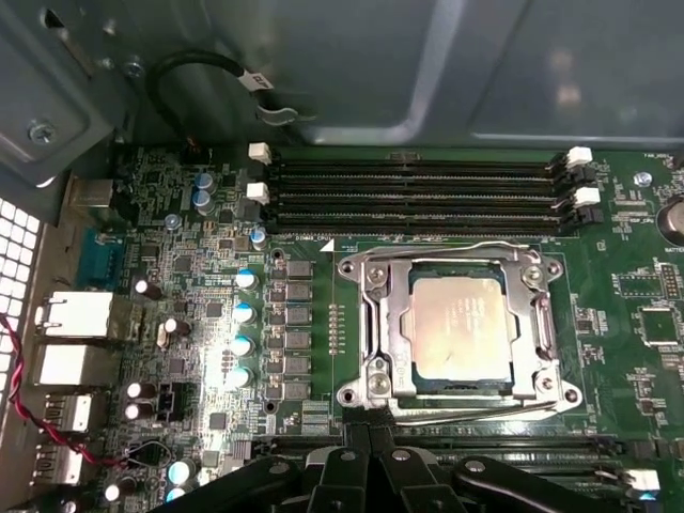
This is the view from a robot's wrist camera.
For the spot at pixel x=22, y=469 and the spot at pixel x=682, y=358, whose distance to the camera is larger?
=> spot at pixel x=682, y=358
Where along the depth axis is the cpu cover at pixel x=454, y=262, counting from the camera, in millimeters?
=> 189
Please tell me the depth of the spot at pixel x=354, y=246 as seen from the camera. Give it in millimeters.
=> 195
